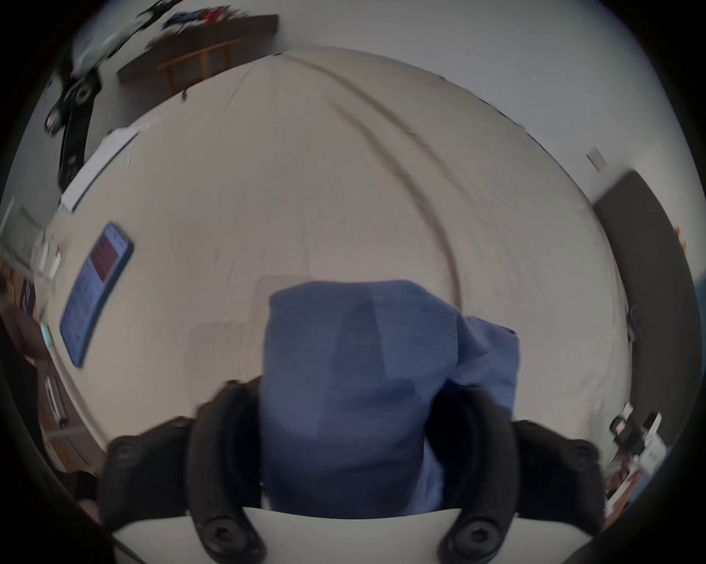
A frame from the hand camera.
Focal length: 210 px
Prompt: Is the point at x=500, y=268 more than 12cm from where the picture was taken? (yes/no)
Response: yes

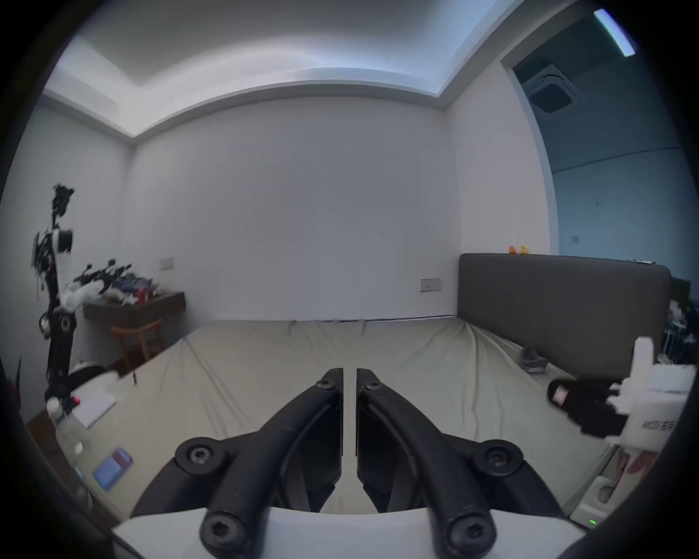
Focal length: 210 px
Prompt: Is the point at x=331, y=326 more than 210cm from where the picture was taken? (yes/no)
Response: no

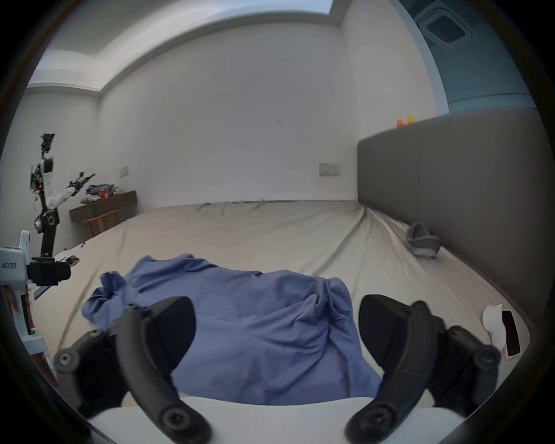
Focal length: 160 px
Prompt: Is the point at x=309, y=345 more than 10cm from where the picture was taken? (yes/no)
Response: yes

